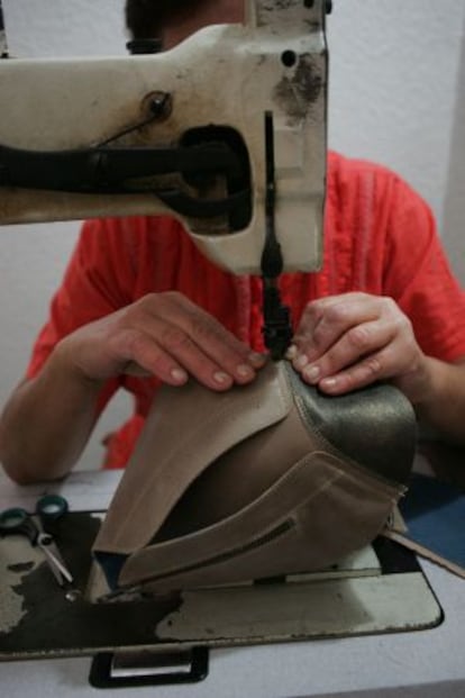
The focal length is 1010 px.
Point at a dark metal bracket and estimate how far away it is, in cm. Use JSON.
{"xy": [148, 668], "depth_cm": 73.6}
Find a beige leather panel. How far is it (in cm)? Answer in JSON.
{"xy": [184, 451], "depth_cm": 76.8}
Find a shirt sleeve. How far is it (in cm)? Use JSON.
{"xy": [84, 295], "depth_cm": 107.7}
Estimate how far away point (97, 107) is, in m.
0.693
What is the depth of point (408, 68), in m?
1.394
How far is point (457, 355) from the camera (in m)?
1.021
